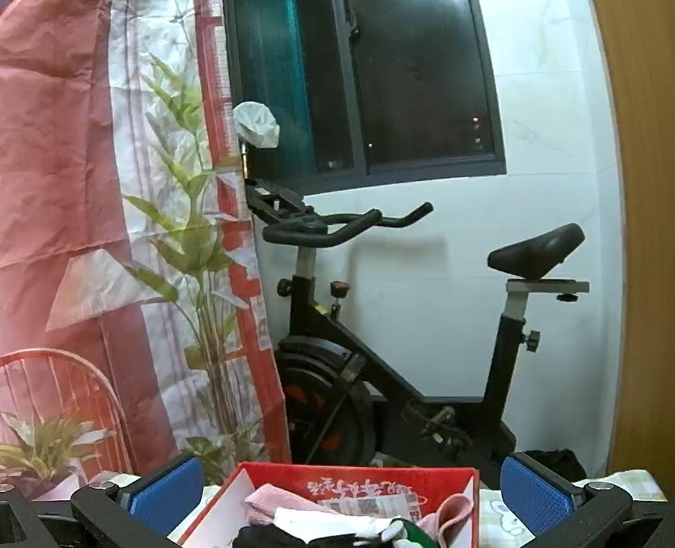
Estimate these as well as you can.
sensor-to-pink knitted cloth at <267, 500> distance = 51.7 cm.
lens-to-point at <378, 87> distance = 153.7 cm.
the point at <136, 223> camera range = 88.7 cm.
the point at <171, 177> distance from lens = 97.6 cm.
the point at <176, 420> distance from lens = 94.0 cm.
camera range to the point at <211, 335> = 106.3 cm.
